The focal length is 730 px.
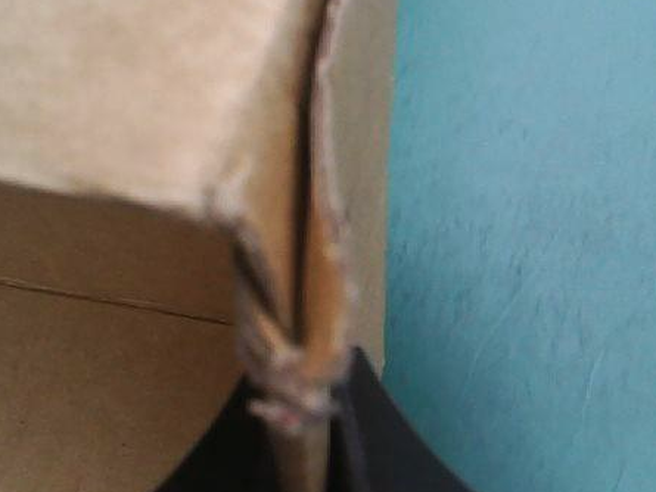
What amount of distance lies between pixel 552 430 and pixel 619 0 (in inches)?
8.35

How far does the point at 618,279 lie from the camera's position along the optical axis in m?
0.335

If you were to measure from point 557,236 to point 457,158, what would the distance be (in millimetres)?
60

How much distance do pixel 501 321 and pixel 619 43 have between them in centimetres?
15.0

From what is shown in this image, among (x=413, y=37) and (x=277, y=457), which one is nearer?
(x=277, y=457)

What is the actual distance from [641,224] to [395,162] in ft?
0.380

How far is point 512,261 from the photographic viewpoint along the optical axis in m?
0.345

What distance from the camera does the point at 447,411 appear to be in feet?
1.097

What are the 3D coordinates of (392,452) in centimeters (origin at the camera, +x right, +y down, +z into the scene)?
(0.8, 2.4, 8.8)

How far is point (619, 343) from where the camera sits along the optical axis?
12.93 inches

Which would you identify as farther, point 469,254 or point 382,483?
point 469,254

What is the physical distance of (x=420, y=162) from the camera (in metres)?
0.364

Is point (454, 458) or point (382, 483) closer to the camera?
point (382, 483)

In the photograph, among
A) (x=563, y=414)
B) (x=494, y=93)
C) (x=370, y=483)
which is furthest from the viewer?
(x=494, y=93)

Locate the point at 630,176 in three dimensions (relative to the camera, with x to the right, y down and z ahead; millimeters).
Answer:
(140, -33, 345)

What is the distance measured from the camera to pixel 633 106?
35.2 cm

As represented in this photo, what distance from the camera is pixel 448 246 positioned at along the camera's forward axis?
351mm

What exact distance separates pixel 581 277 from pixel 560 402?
0.057 m

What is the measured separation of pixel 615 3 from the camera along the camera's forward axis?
367 mm

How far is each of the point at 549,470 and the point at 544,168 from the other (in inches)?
5.37

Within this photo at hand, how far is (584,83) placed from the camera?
1.179 feet

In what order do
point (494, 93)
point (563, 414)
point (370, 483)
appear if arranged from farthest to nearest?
point (494, 93)
point (563, 414)
point (370, 483)

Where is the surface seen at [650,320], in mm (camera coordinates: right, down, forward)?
(140, 32, 328)
